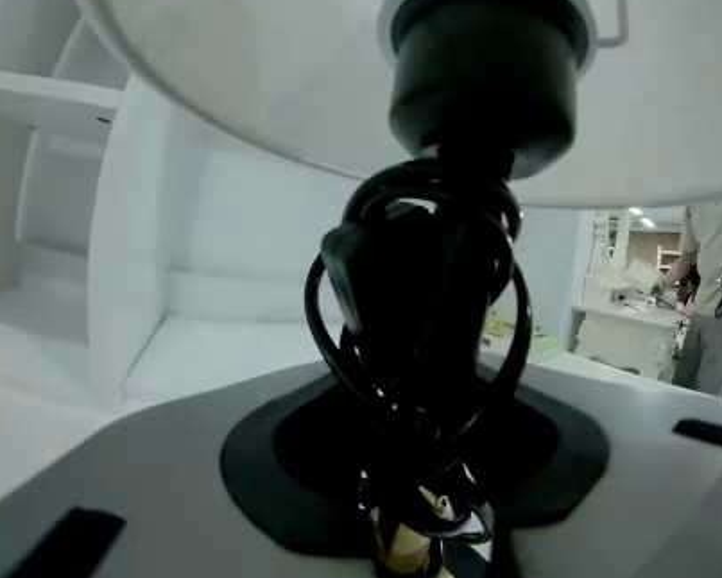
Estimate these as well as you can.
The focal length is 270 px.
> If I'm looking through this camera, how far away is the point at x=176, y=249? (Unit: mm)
398 millimetres
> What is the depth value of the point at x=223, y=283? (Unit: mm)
417 millimetres
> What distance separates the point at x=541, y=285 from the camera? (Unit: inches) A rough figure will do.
21 inches
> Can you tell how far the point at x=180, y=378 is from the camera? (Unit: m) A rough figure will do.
0.26 metres
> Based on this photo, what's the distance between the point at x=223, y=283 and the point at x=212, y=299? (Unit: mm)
30 millimetres
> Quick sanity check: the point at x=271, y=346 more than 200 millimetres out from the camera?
yep
